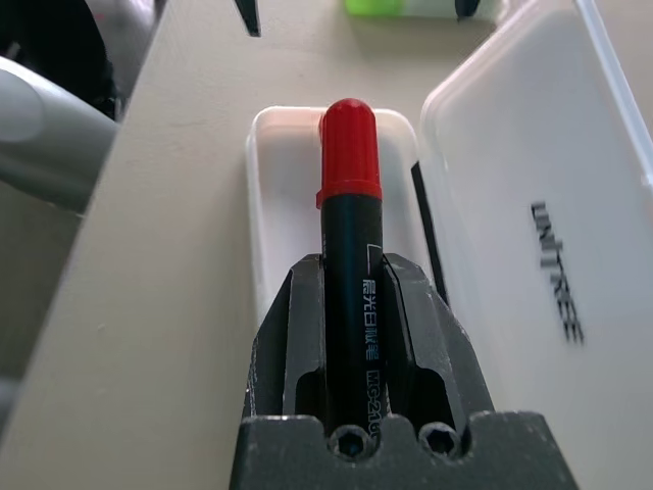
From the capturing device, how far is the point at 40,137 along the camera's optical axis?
31.4 cm

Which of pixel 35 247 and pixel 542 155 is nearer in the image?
pixel 542 155

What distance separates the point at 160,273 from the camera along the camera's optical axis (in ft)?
0.57

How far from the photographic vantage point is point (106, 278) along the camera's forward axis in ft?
0.56

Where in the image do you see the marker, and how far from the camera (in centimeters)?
[351,236], 11.5 centimeters

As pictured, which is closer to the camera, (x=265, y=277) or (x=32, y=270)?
(x=265, y=277)

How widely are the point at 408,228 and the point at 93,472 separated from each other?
168 mm

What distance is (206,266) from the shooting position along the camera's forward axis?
18.0 centimetres

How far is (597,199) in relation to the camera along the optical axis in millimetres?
127

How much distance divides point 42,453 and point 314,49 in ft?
0.75

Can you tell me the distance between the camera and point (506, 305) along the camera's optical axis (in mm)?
158

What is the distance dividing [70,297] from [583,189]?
0.643 feet

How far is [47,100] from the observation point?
31.9 cm

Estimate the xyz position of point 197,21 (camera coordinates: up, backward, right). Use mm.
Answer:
(121, -217, -67)

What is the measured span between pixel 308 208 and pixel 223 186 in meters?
0.04

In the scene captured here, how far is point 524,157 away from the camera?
0.15 m

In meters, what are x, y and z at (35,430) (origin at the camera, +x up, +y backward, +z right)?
(-0.069, -0.148, -0.106)

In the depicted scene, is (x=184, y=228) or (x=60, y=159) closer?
(x=184, y=228)
